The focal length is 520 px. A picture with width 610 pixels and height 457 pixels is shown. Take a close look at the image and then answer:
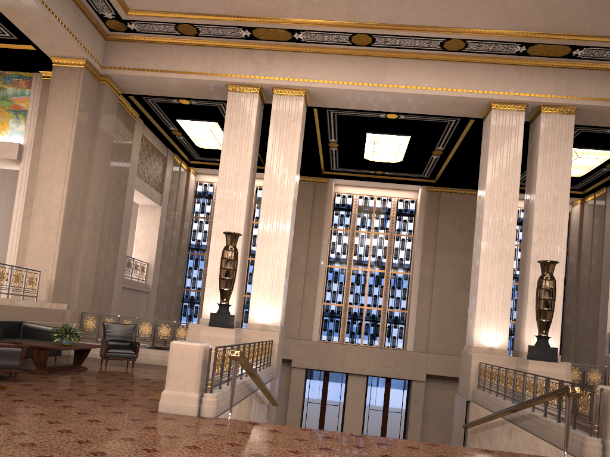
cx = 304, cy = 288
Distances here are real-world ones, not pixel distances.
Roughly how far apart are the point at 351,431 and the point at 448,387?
11.8 feet

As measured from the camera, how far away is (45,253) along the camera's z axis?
1100 cm

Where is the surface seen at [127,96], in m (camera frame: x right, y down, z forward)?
(-4.47, -4.83, 13.18)

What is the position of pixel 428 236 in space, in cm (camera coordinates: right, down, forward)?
(419, -178, 1787)

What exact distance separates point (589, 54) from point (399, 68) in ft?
12.5

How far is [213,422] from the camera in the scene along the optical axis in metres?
5.66

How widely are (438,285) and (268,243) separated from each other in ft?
27.0

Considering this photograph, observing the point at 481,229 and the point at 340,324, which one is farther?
the point at 340,324

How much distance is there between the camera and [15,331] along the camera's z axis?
9.38 metres

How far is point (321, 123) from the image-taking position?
45.4ft

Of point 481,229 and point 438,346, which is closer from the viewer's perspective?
point 481,229

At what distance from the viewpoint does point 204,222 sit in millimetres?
19128

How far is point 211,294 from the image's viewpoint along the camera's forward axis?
37.4 feet

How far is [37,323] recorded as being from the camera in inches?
403

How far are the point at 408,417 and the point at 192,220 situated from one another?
404 inches

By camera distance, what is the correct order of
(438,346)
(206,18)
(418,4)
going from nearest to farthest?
(418,4), (206,18), (438,346)

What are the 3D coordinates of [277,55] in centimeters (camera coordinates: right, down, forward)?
(-60, -515, 1155)

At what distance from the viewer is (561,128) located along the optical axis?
11.1 m

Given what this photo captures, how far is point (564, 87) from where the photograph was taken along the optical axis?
1104 cm

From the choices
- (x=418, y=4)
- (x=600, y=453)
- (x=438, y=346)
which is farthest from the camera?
(x=438, y=346)

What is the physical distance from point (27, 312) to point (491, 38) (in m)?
10.5

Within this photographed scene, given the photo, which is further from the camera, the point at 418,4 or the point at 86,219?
the point at 86,219

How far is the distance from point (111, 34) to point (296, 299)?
9.58 metres
